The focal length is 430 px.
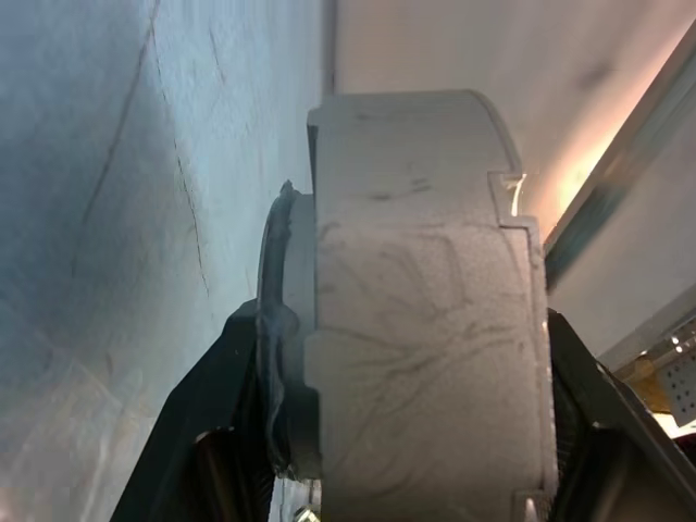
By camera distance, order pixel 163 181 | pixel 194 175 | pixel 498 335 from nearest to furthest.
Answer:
1. pixel 498 335
2. pixel 163 181
3. pixel 194 175

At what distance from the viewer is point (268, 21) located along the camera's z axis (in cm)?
21.5

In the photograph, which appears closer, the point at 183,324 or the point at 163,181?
the point at 163,181

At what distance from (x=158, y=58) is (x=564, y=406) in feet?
0.39

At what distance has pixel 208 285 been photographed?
17.2 cm

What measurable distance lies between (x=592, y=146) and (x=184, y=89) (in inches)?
27.21

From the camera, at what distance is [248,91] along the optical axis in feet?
0.64

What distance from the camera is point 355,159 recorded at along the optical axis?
0.223 feet

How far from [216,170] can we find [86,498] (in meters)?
0.11

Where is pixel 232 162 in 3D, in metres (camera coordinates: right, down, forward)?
(-0.050, -0.044, 0.183)

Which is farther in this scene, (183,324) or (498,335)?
(183,324)

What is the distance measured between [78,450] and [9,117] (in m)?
0.07

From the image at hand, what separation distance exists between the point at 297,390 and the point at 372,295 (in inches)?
0.81

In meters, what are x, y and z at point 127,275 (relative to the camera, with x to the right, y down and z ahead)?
(-0.056, 0.003, 0.106)

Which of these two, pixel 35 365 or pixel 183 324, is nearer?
pixel 35 365

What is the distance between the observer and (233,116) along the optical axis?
17.5 centimetres

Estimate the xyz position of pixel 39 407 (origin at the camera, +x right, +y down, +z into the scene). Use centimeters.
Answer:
(-5.8, 2.7, 7.9)

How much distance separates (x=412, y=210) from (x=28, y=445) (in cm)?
8.1

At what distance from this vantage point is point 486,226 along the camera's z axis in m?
0.06

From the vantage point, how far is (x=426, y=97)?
0.08m

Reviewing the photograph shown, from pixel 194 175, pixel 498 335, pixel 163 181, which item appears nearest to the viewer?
pixel 498 335

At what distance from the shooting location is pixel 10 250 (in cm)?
6.7

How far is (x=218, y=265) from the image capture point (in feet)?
0.60
